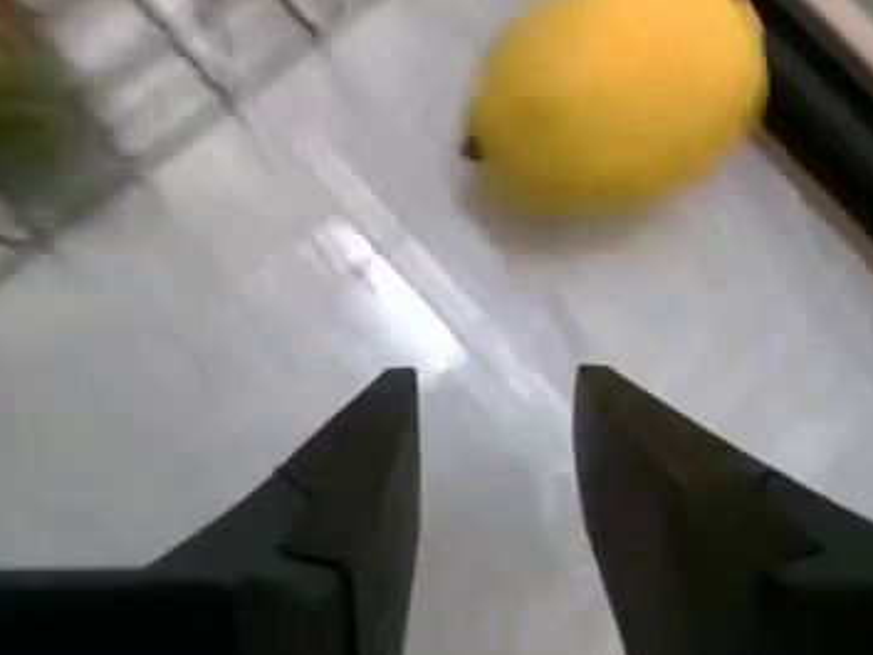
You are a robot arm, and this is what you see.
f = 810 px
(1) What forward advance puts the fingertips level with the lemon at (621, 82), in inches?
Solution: 3.3 inches
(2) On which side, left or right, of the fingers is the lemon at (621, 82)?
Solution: Right
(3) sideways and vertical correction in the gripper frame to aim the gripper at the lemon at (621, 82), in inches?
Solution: Right: 1.3 inches, up: 1.3 inches
